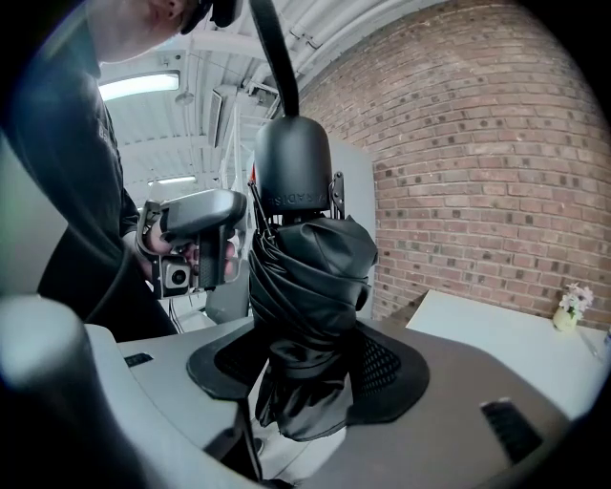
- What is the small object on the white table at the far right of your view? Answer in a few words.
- A small vase of flowers
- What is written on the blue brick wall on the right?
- The brick wall on the right is reddish-brown, not blue, and I see no writing on it.
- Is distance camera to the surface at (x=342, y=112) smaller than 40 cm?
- no
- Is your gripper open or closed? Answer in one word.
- Closed
